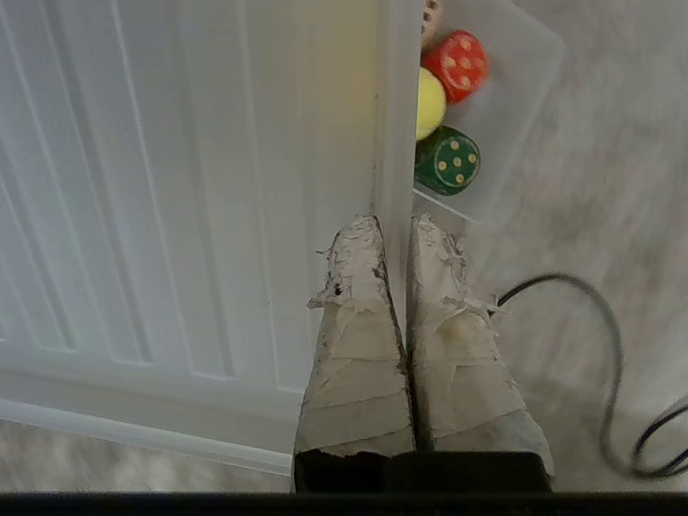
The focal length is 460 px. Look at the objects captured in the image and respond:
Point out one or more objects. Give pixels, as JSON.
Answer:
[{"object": "black cable", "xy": [618, 358]}, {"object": "tan die", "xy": [432, 14]}]

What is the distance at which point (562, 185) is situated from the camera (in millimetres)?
529

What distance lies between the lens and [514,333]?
542mm

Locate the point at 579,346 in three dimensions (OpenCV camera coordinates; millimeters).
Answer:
(293, 110, 569)

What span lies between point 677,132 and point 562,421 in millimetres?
389

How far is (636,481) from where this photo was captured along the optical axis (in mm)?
630

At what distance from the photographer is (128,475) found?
1.489 feet

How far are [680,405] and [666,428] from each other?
0.039 m

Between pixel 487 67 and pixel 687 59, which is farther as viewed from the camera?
pixel 687 59

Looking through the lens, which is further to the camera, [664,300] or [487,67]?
[664,300]

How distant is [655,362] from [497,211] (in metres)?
0.327

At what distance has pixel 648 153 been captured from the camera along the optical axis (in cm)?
55.5

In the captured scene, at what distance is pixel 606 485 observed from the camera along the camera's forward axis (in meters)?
0.641

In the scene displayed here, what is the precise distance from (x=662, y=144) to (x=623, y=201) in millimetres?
87

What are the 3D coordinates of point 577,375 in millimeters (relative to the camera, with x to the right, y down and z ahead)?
(295, 148, 577)

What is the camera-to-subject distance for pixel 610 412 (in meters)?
0.600

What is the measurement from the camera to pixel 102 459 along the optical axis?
1.463 ft
